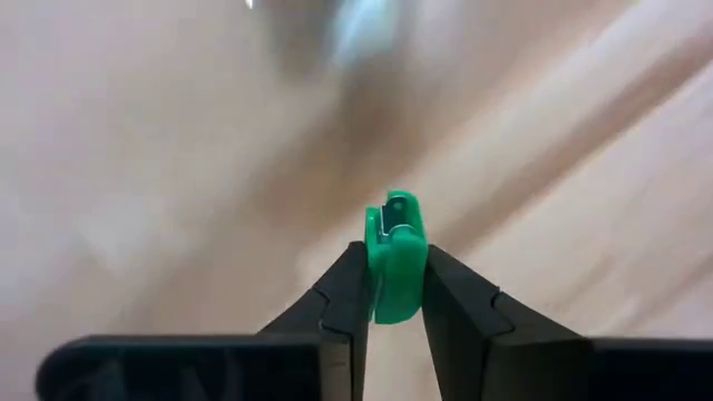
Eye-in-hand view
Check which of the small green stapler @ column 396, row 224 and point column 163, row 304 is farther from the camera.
point column 163, row 304
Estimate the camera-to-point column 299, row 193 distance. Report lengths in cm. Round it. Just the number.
13
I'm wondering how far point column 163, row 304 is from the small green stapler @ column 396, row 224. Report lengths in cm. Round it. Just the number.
10
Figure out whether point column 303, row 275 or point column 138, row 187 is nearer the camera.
point column 138, row 187
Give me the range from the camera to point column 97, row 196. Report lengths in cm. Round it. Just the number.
12
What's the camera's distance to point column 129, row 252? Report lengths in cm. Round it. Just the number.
13
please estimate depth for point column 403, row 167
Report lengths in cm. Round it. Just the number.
14
